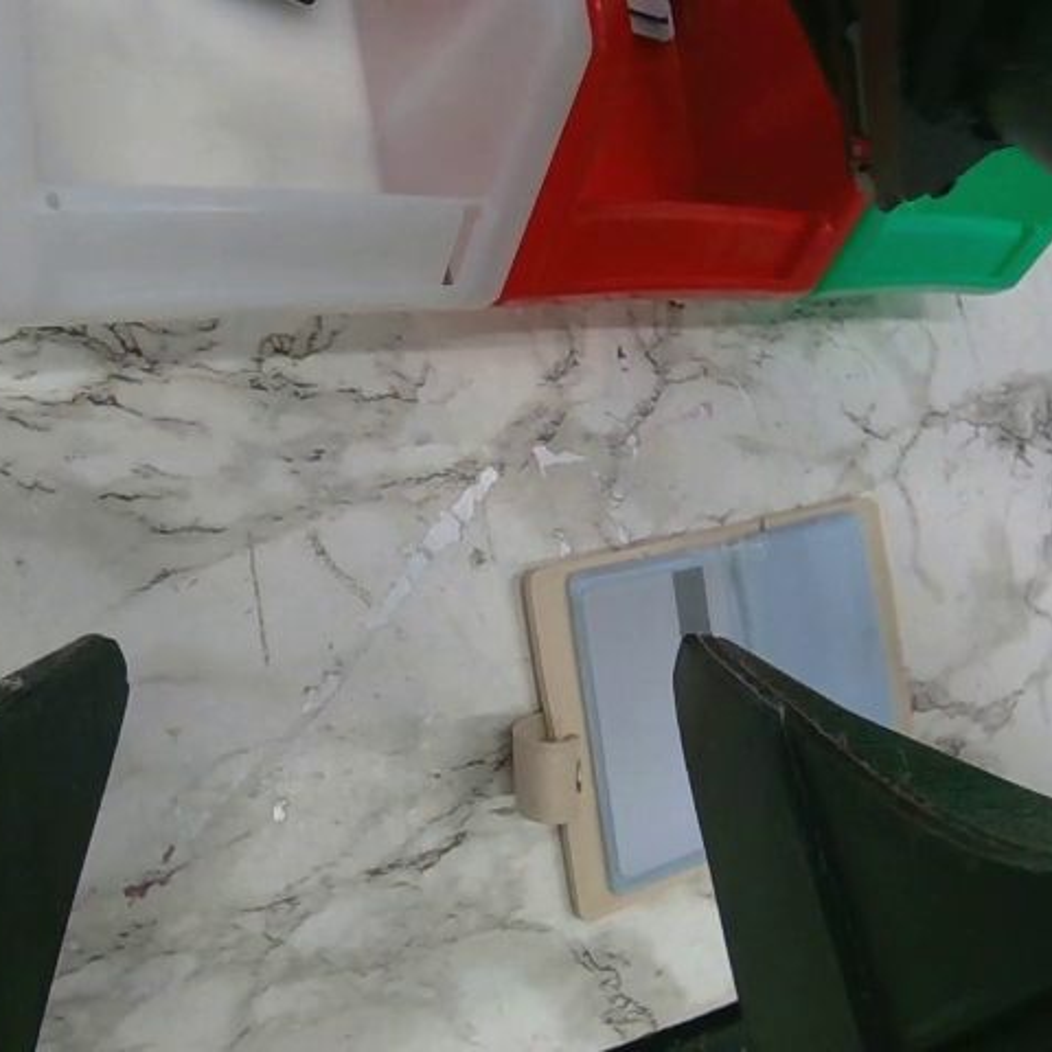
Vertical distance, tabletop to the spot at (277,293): 31 mm
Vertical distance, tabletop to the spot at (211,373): 0 mm
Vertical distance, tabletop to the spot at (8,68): 64 mm
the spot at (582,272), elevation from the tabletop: 37 mm
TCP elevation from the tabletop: 92 mm
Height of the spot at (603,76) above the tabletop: 75 mm
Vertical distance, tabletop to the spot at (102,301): 31 mm
